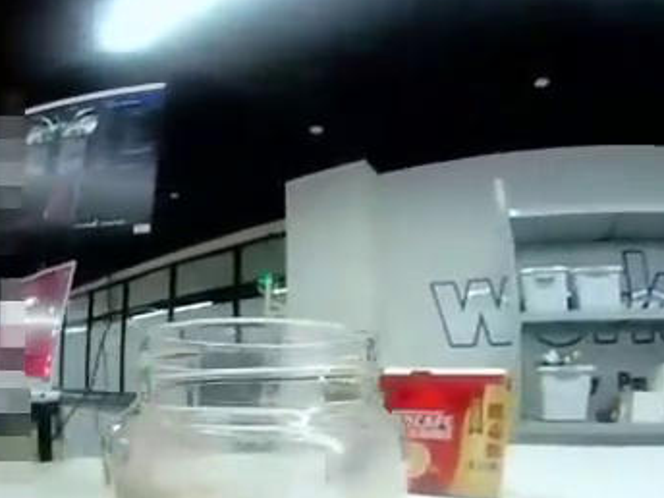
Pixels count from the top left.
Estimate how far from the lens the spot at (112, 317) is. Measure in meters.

4.699 m

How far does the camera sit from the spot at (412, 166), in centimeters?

312.7 cm

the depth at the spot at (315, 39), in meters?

2.051 m

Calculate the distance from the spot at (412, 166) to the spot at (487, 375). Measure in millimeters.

2787 mm

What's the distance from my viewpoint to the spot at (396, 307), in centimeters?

286.5 cm

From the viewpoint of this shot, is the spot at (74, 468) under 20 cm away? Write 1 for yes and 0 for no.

0

